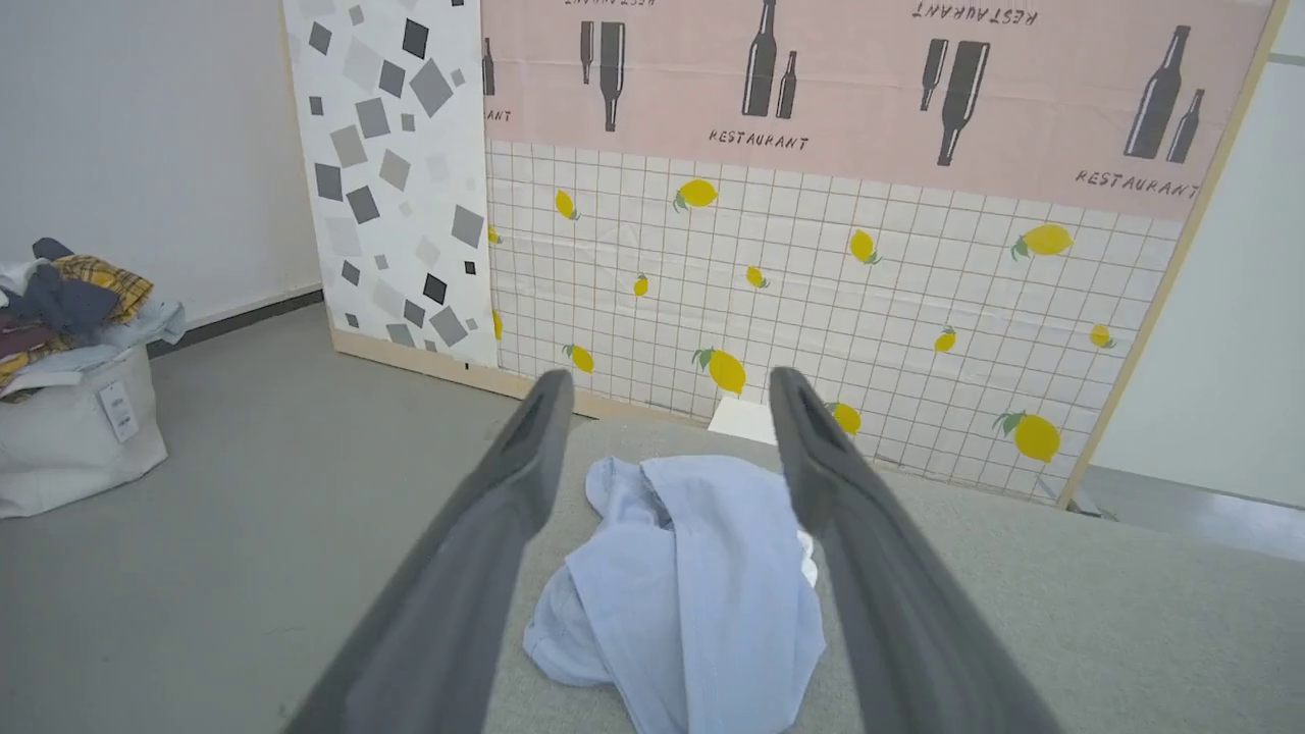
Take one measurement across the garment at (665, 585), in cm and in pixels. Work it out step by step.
Real size ~ 16.1 cm
Edge pixels: (575, 550), (824, 649)
Apparent size = sqrt((824 - 575)**2 + (649 - 550)**2) = 268 px
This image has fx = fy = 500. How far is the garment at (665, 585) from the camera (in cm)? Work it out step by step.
Depth = focal length * real size / apparent size = 500 * 16.1 / 268 = 30.0 cm
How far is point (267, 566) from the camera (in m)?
0.806
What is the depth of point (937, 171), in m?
0.819
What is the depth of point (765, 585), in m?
0.294
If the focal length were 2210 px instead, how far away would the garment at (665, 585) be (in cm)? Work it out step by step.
Depth = focal length * real size / apparent size = 2210 * 16.1 / 268 = 132.8 cm
